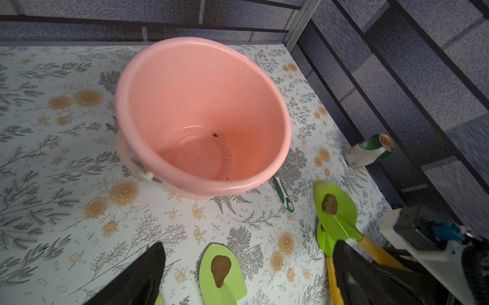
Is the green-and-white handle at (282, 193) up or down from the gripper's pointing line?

Down.

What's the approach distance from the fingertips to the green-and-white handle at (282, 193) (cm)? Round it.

About 26 centimetres.

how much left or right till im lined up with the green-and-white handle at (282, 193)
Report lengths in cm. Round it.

Right by 8 centimetres.

